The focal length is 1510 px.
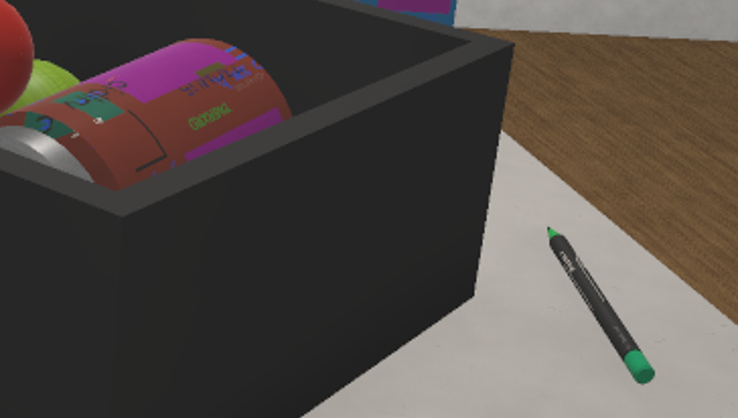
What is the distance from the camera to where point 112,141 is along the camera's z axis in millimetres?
564

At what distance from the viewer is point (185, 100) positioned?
602 mm

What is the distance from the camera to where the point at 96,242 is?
0.44m

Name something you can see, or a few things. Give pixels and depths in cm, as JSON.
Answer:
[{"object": "pen", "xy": [601, 309], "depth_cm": 68.0}]

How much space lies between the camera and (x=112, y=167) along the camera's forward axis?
556mm
